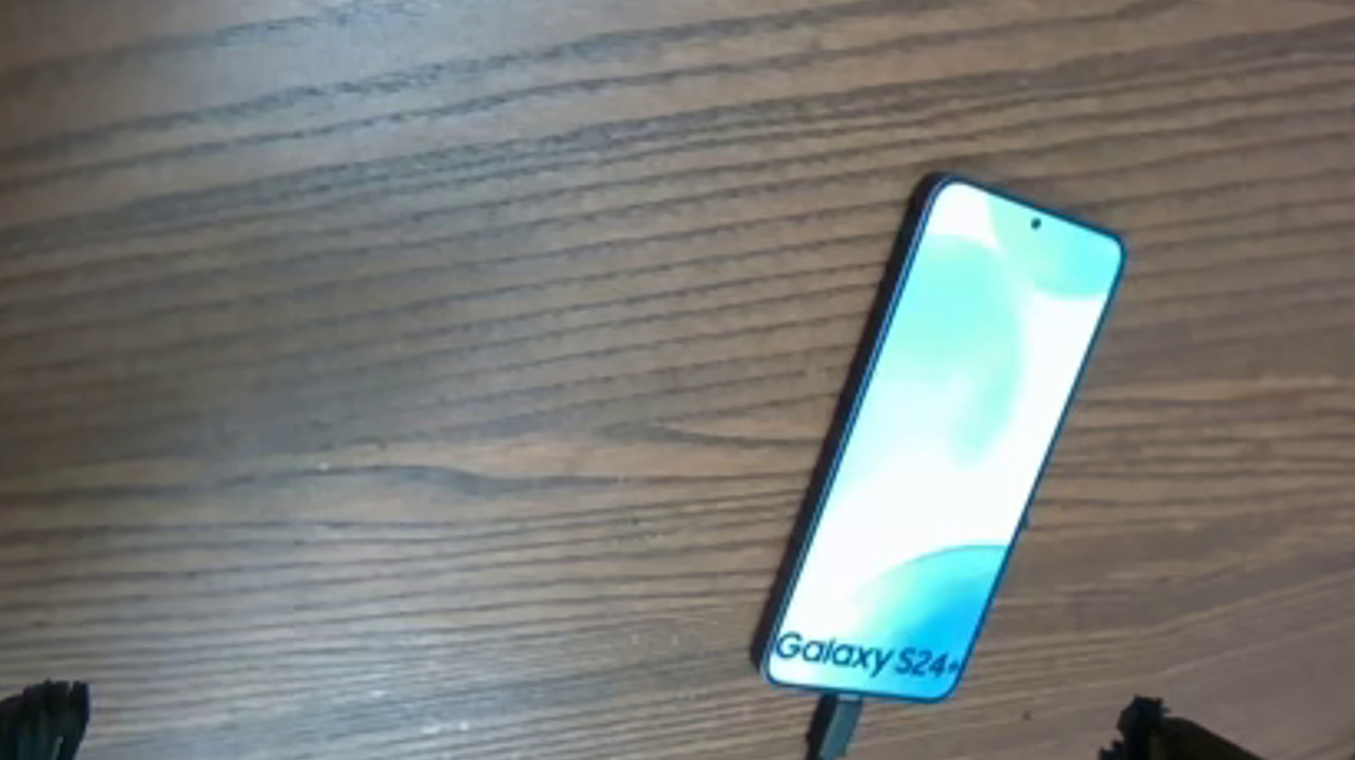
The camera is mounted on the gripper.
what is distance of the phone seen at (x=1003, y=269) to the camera The phone seen at (x=1003, y=269) sits 30.8 cm from the camera.
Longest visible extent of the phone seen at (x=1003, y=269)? Lengthwise, the phone seen at (x=1003, y=269) comes in at around 15.5 cm.
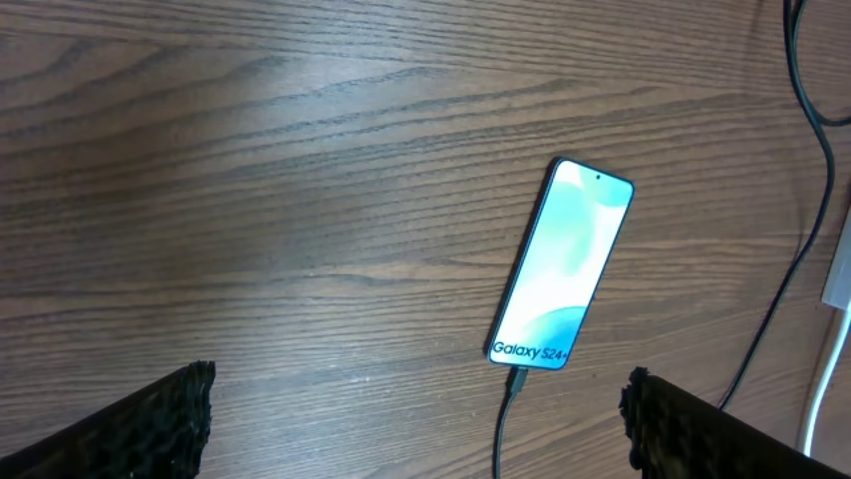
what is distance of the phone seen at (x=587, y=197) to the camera The phone seen at (x=587, y=197) sits 30.8 cm from the camera.
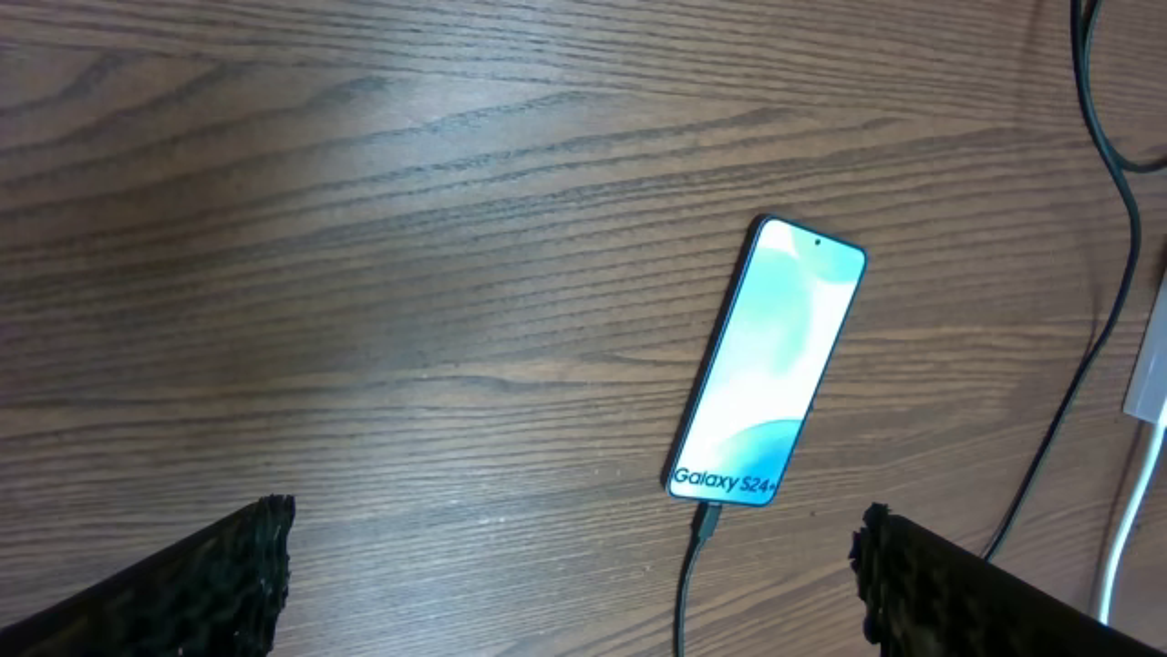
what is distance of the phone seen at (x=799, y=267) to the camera The phone seen at (x=799, y=267) sits 30.8 cm from the camera.
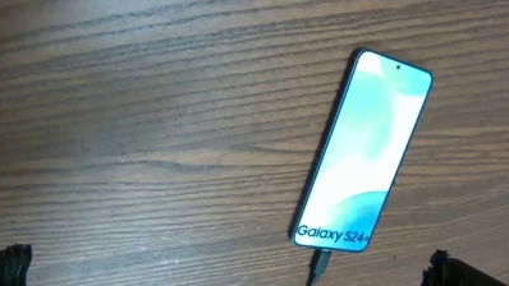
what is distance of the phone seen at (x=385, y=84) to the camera The phone seen at (x=385, y=84) sits 30.8 cm from the camera.
